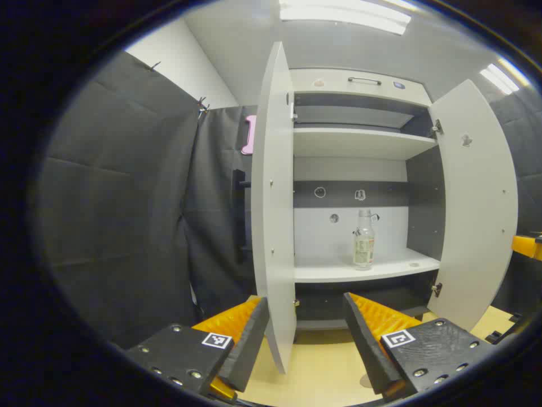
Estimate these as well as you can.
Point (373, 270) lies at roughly 44.6cm from the camera.
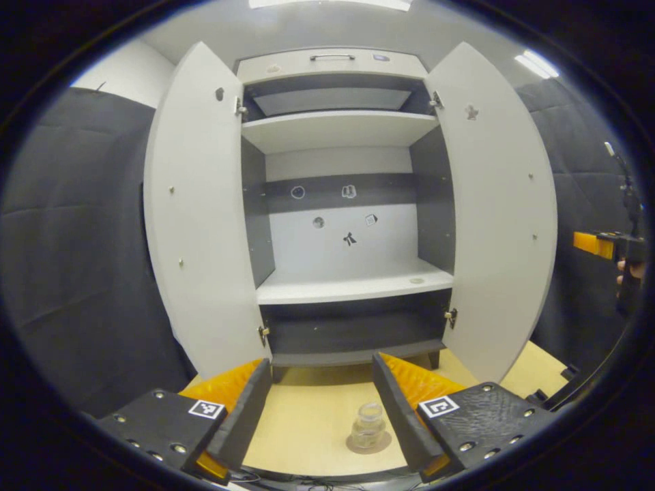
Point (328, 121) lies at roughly 45.9cm from the camera.
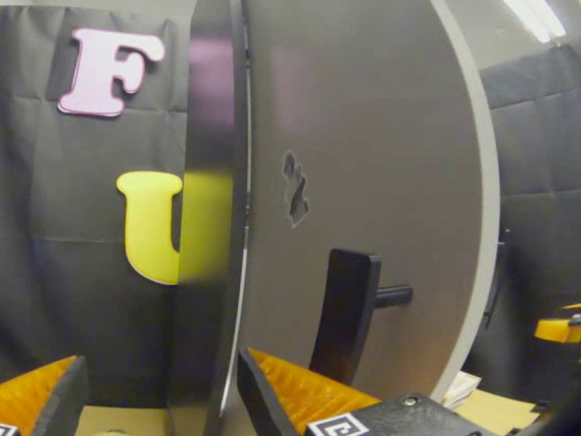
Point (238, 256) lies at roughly 33.0cm from the camera.
